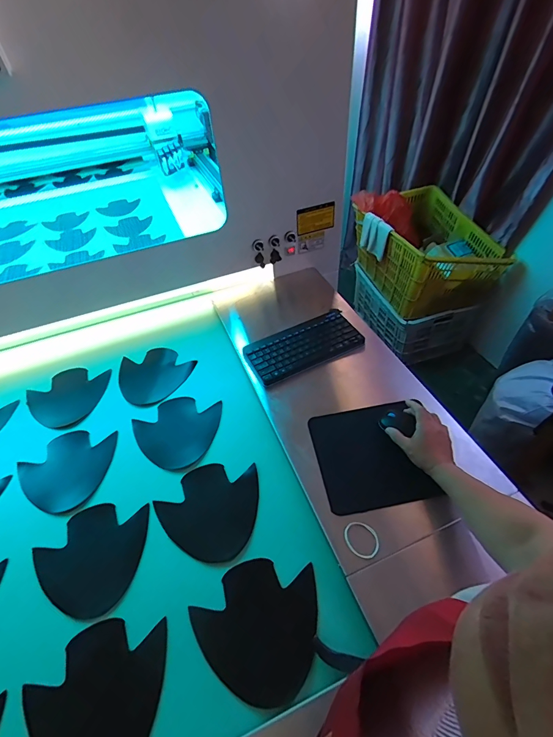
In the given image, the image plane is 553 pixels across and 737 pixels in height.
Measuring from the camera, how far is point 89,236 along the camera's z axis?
153.3 cm

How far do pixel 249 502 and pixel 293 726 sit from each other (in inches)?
12.51

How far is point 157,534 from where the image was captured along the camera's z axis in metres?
0.662

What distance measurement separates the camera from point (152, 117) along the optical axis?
71.28 inches

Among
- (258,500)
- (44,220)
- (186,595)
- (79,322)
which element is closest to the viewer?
(186,595)

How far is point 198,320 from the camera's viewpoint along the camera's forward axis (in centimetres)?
106.3

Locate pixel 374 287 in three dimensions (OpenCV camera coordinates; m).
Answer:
(0.530, -0.441, 1.967)

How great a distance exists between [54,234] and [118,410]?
1121mm

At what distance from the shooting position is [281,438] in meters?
0.749

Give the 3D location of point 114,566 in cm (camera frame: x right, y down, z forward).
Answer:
(-28.4, 34.6, 63.3)

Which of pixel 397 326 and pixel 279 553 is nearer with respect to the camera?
pixel 279 553

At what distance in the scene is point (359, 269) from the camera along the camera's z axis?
2.111 m

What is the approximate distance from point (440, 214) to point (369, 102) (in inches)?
28.70

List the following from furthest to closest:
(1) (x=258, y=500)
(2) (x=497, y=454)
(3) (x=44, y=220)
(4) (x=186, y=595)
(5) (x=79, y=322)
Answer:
1. (3) (x=44, y=220)
2. (2) (x=497, y=454)
3. (5) (x=79, y=322)
4. (1) (x=258, y=500)
5. (4) (x=186, y=595)

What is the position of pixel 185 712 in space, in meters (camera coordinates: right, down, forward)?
(-0.124, 0.470, 0.495)

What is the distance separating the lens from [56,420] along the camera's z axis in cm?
85.0

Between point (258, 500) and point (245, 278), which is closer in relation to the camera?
point (258, 500)

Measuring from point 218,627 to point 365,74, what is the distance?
2479mm

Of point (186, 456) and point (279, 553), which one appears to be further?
point (186, 456)

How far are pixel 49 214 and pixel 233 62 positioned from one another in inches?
42.95

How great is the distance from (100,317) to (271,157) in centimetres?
78.8

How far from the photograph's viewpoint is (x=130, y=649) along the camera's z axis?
1.802 feet

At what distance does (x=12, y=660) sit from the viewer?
0.552 m
